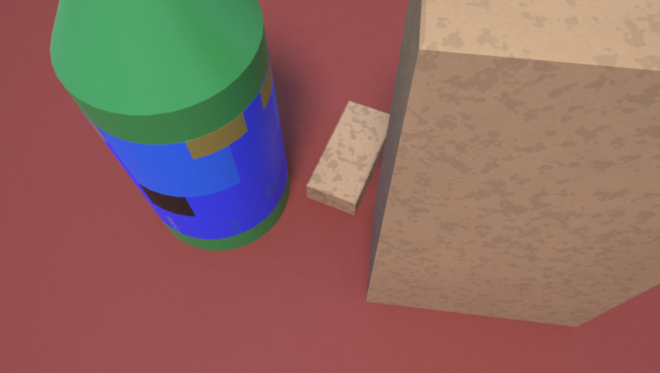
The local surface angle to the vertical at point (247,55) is 33 degrees.
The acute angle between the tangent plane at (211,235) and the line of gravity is 0 degrees.
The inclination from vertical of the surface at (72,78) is 33 degrees.
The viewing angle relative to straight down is 28 degrees.
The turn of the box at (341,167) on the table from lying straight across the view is 67 degrees.
